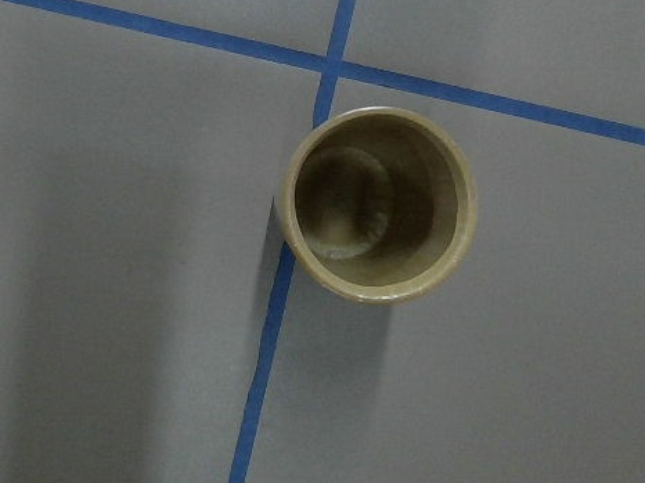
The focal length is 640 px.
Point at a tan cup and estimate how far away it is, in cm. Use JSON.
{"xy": [375, 202], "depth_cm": 38.5}
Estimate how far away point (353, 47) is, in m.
0.391
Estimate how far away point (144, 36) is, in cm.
39.1
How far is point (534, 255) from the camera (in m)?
0.391
